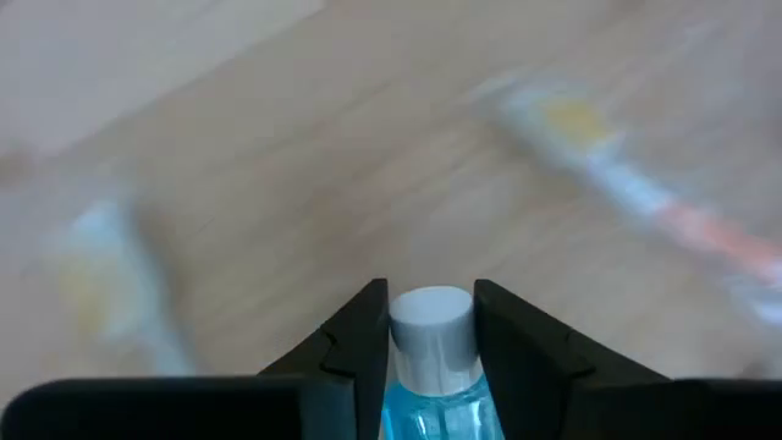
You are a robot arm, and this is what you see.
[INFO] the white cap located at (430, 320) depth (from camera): 9.4 cm
